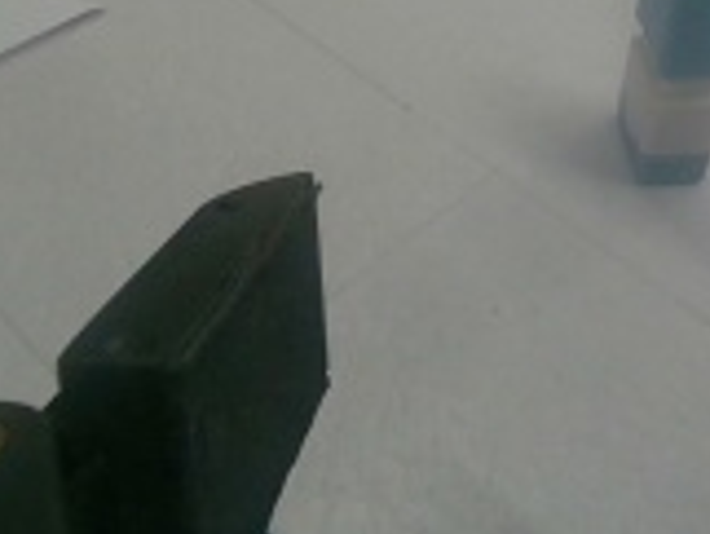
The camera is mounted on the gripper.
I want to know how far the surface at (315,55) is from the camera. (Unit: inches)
9.4 in
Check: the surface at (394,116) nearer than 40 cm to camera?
Yes
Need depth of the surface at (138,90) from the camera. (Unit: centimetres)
23.3 cm
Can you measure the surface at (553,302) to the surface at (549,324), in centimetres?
0.5 cm
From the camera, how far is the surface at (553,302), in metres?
0.188 m
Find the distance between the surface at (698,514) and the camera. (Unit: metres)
0.160 m
